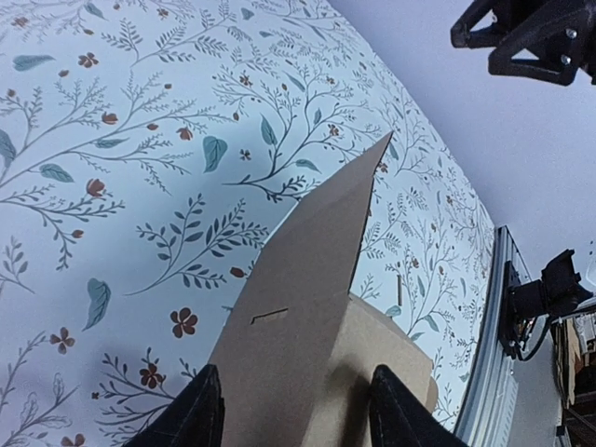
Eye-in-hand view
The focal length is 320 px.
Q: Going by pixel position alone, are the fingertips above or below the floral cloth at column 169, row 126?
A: In the 2D image, the fingertips are below the floral cloth at column 169, row 126.
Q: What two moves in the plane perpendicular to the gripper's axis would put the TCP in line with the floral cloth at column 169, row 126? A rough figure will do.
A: Move 9 centimeters left and 6 centimeters up.
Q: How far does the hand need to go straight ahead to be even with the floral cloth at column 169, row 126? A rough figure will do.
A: 15 centimeters from the fingertips.
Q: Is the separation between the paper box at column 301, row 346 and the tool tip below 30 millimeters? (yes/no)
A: yes
